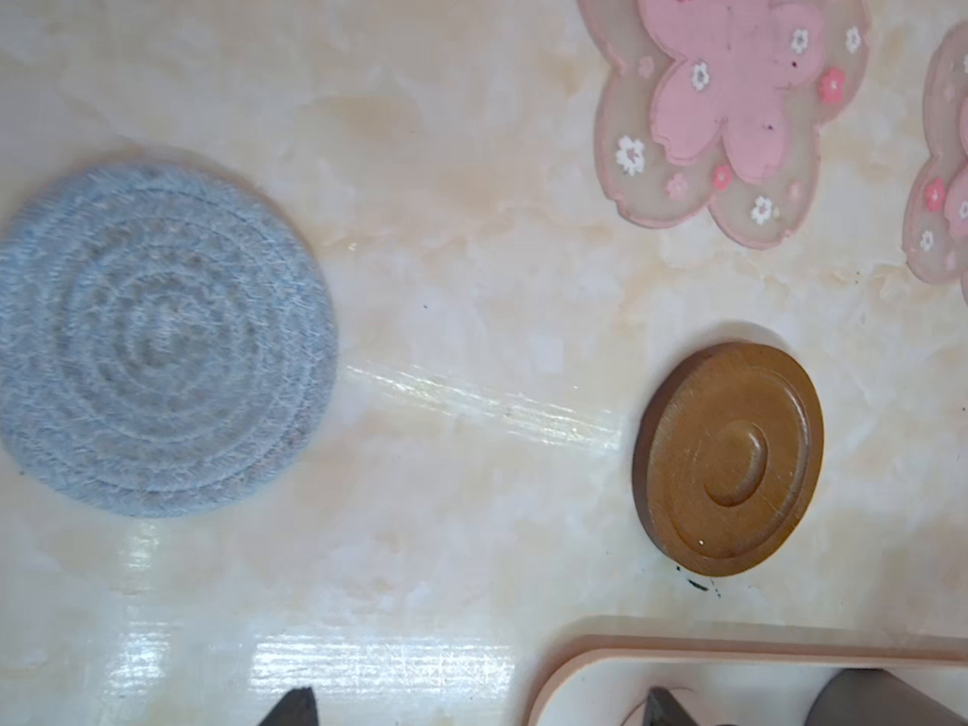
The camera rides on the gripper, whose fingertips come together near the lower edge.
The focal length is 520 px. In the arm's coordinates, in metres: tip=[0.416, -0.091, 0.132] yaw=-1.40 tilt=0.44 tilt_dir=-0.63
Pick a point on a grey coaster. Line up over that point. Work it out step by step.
Grey coaster: pixel (155, 330)
Going straight down, the gripper lands at: (376, 504)
Gap right in the picture ≈ -0.071 m
Gap up in the picture ≈ 0.065 m
Picture right, in the arm's axes = (cos(yaw), sin(yaw)) = (cos(-1.40), sin(-1.40)) = (0.170, -0.985)
Picture up, in the arm's axes = (-sin(yaw), cos(yaw)) = (0.985, 0.170)
Move = gap right · picture right + gap up · picture up = -0.071 · (0.170, -0.985) + 0.065 · (0.985, 0.170) = (0.052, 0.081) m
Target = tip + move = (0.416, -0.091) + (0.052, 0.081) = (0.468, -0.010) m
Distance to move = √(0.052² + 0.081²) = 0.096 m
Lined up already (within 0.02 m)? 0.096 ≥ 0.02, so no
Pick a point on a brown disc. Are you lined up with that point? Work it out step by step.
Brown disc: pixel (727, 454)
Going straight down, the gripper lands at: (376, 504)
Gap right in the picture ≈ 0.170 m
Gap up in the picture ≈ 0.008 m
Picture right, in the arm's axes = (cos(yaw), sin(yaw)) = (cos(-1.40), sin(-1.40)) = (0.170, -0.985)
Picture up, in the arm's axes = (-sin(yaw), cos(yaw)) = (0.985, 0.170)
Move = gap right · picture right + gap up · picture up = 0.170 · (0.170, -0.985) + 0.008 · (0.985, 0.170) = (0.037, -0.166) m
Target = tip + move = (0.416, -0.091) + (0.037, -0.166) = (0.453, -0.257) m
Distance to move = √(0.037² + (-0.166)²) = 0.170 m
Lined up (within 0.02 m)? 0.170 ≥ 0.02, so no
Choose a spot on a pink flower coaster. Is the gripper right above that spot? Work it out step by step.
Pink flower coaster: pixel (732, 49)
Going straight down, the gripper lands at: (376, 504)
Gap right in the picture ≈ 0.156 m
Gap up in the picture ≈ 0.177 m
Picture right, in the arm's axes = (cos(yaw), sin(yaw)) = (cos(-1.40), sin(-1.40)) = (0.170, -0.985)
Picture up, in the arm's axes = (-sin(yaw), cos(yaw)) = (0.985, 0.170)
Move = gap right · picture right + gap up · picture up = 0.156 · (0.170, -0.985) + 0.177 · (0.985, 0.170) = (0.201, -0.124) m
Target = tip + move = (0.416, -0.091) + (0.201, -0.124) = (0.617, -0.215) m
Distance to move = √(0.201² + (-0.124)²) = 0.236 m
Lined up (within 0.02 m)? 0.236 ≥ 0.02, so no
